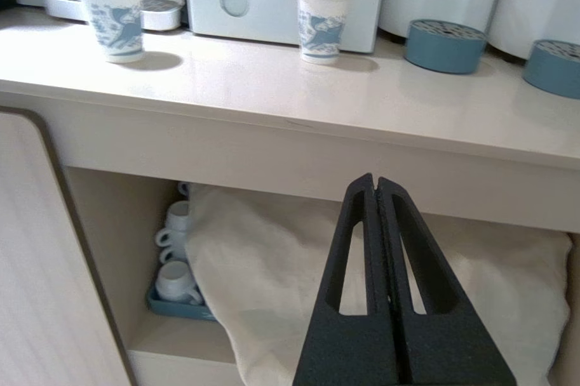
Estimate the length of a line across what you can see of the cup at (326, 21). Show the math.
Actual size ≈ 6.2 cm
Edges: (298, 17), (344, 24)
Apparent size = √((344 - 298)² + (24 - 17)²) = 47 px
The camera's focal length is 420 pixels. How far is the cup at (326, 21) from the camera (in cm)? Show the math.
Depth = focal length · actual size / apparent size = 420 · 6.2 / 47 = 55.4 cm
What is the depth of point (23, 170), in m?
0.50
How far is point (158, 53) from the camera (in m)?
0.56
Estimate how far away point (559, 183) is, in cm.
47.1
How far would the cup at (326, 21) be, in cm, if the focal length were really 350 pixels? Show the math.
Depth = focal length · actual size / apparent size = 350 · 6.2 / 47 = 46.2 cm
